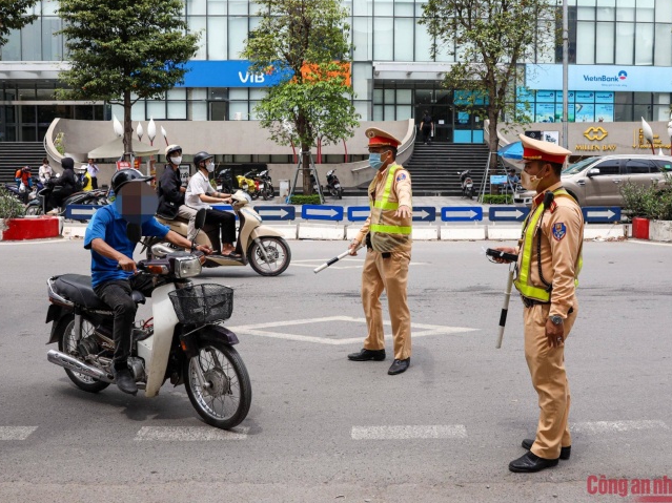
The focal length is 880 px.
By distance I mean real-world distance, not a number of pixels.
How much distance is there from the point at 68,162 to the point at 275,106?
1201cm

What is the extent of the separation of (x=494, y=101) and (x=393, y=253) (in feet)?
97.0

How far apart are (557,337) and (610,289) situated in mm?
7026

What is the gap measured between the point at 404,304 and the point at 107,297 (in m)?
2.34

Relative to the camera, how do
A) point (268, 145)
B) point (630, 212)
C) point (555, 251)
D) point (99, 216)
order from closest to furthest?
1. point (555, 251)
2. point (99, 216)
3. point (630, 212)
4. point (268, 145)

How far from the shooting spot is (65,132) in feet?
142

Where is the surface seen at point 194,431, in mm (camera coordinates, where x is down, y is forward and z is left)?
(1111, 5446, 877)

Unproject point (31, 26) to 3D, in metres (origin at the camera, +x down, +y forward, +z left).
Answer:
(-12.71, 49.77, 17.22)

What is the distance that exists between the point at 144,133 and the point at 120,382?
132 ft

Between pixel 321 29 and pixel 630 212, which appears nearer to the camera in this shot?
pixel 630 212

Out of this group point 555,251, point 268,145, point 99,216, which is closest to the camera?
point 555,251

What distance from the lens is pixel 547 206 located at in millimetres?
4630

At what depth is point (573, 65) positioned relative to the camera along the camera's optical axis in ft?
166

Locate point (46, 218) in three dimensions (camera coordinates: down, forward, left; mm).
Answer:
(-667, 18046, 5917)

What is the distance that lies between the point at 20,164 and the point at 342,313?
3637cm

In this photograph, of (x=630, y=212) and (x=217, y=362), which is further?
(x=630, y=212)

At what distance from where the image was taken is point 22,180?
32.8 metres

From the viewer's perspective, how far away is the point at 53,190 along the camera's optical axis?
22989 millimetres

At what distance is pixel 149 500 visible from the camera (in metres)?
4.34

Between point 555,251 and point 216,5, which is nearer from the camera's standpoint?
point 555,251

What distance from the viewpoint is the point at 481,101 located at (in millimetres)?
50836

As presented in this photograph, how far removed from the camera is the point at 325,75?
3333cm

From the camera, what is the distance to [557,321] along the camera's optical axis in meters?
4.50
